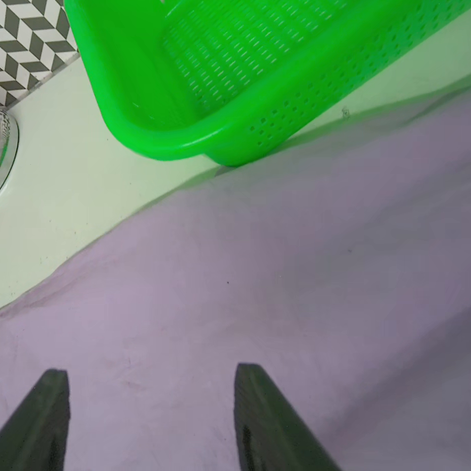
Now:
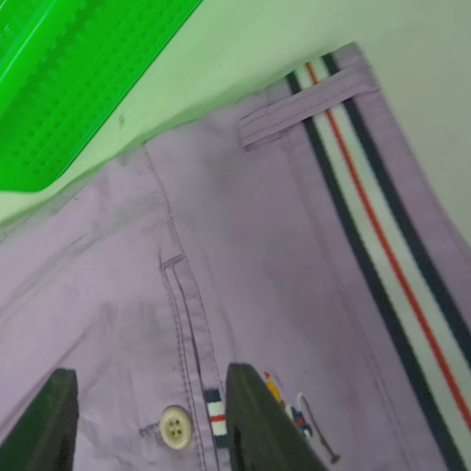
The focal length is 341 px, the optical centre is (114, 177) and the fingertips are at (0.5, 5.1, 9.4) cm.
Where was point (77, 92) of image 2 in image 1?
[339, 72]
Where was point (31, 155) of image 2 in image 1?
[269, 125]
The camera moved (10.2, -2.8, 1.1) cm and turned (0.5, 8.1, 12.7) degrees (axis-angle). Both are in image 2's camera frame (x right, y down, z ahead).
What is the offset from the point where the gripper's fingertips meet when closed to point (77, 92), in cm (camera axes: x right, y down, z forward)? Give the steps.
In image 1: (339, 72)
Lens distortion: small
With the camera's turn undone = (339, 72) rotated by (-0.5, -8.1, -12.7) degrees = (250, 44)
Parallax in x = 250 − 77 = 173 px
Pixels from centre = 250 − 114 = 136 px
Depth = (focal length × move right − pixels from centre × move ahead) / parallax = (341 × 10.2 − 136 × 1.1) / 173 = (3478.2 − 149.6) / 173 = 3328.6 / 173 = 19.2 cm
Right of the camera ≈ -2.1 cm
Down from the camera ≈ -4.5 cm
Offset = (right, down, depth) − fingertips = (-2.1, -4.5, 19.2) − (0.5, 5.1, 9.4) = (-2.6, -9.6, 9.8) cm
Would the fingertips close on that exact spot? no
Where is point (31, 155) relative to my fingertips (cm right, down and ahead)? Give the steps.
In image 1: (269, 125)
Lens distortion: small
With the camera's turn undone = (269, 125) rotated by (-0.5, -8.1, -12.7) degrees = (200, 104)
Parallax in x = 200 − 31 = 169 px
Pixels from centre = 200 − 114 = 86 px
Depth = (focal length × move right − pixels from centre × move ahead) / parallax = (341 × 10.2 − 86 × 1.1) / 169 = (3478.2 − 94.6) / 169 = 3383.6 / 169 = 20.0 cm
Right of the camera = (x − centre x) × depth / focal length = (31 − 114) × 20.0 / 341 = -4.9 cm
Down from the camera = (y − centre y) × depth / focal length = (155 − 177) × 20.0 / 341 = -1.3 cm
Offset = (right, down, depth) − fingertips = (-4.9, -1.3, 20.0) − (0.5, 5.1, 9.4) = (-5.4, -6.4, 10.6) cm
Would the fingertips close on that exact spot? no
